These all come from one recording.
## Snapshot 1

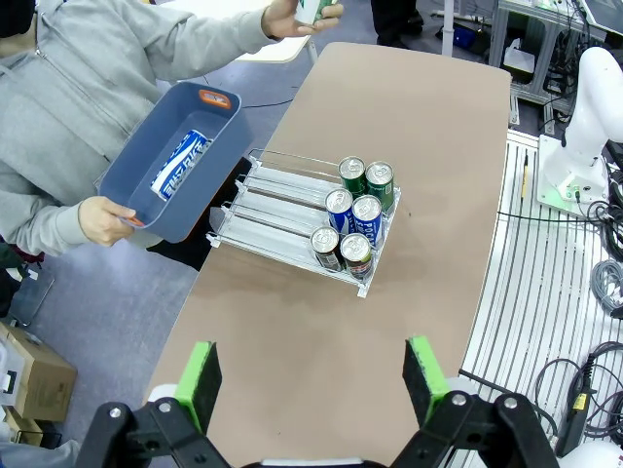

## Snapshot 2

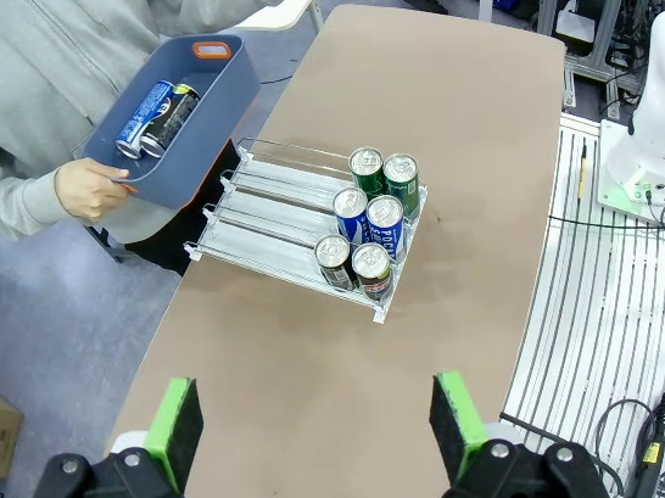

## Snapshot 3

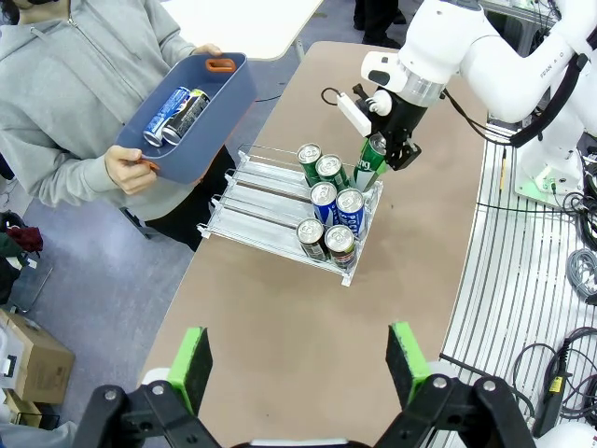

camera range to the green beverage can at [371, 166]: 61 cm
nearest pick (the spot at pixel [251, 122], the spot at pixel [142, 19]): the spot at pixel [142, 19]
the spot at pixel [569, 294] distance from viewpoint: 67 cm
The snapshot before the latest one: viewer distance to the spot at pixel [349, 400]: 65 cm
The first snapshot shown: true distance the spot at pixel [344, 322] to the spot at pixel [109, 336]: 170 cm
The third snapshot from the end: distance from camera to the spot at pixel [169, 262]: 187 cm
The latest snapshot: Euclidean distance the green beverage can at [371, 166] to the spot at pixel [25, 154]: 70 cm
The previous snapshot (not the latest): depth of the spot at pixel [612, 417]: 66 cm
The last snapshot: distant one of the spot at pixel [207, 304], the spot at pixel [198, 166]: the spot at pixel [207, 304]
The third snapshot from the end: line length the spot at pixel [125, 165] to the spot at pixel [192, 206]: 19 cm
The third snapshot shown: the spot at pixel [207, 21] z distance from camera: 130 cm
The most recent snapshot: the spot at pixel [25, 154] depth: 51 cm
